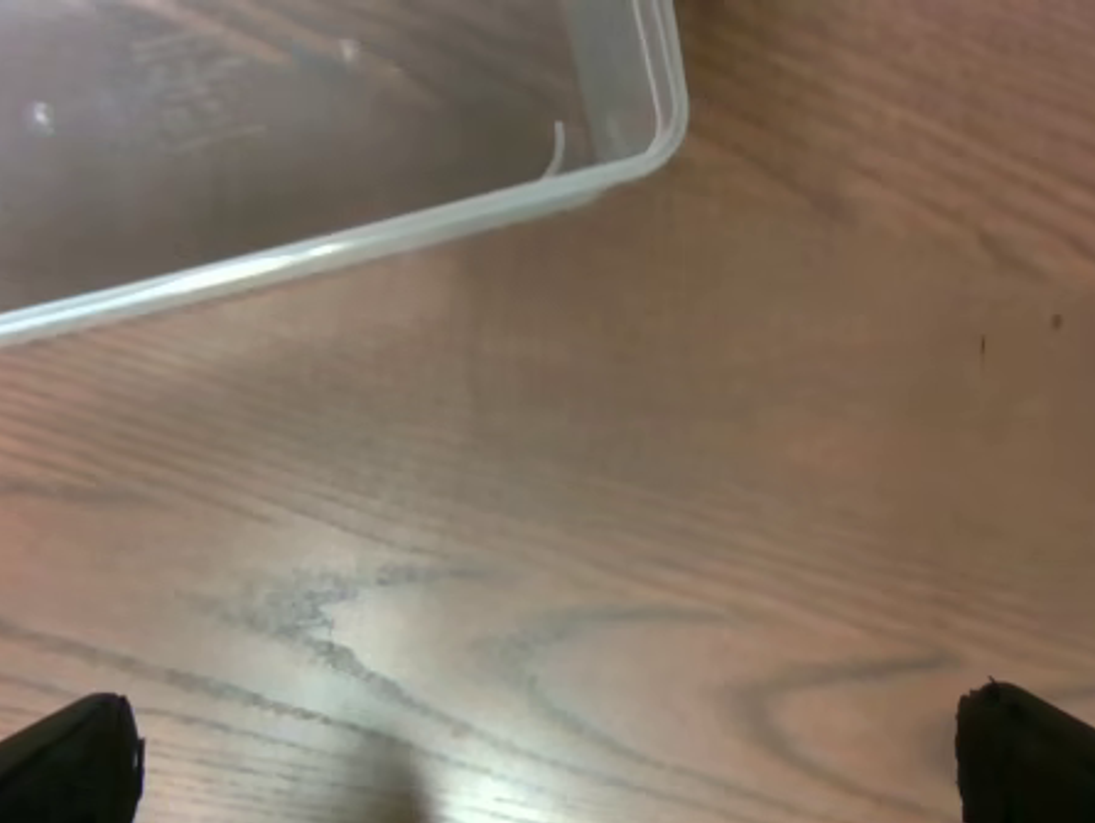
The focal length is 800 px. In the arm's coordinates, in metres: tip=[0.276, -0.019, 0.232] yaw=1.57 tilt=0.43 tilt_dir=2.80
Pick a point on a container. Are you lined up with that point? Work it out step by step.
Container: pixel (72, 163)
Where the gripper would land: (483, 492)
Offset right in the image: about -0.160 m
Offset up in the image: about 0.129 m
Image right, in the arm's axes = (cos(yaw), sin(yaw)) = (cos(1.57), sin(1.57)) = (0.001, 1.000)
Image up, in the arm's axes = (-sin(yaw), cos(yaw)) = (-1.000, 0.001)
Move = offset right * image right + offset up * image up = -0.160 * (0.001, 1.000) + 0.129 * (-1.000, 0.001) = (-0.129, -0.160) m
Target = tip + move = (0.276, -0.019) + (-0.129, -0.160) = (0.147, -0.179) m
Distance to move = sqrt((-0.129)^2 + (-0.160)^2) = 0.206 m
Lined up (within 0.02 m)? 0.206 >= 0.02, so no
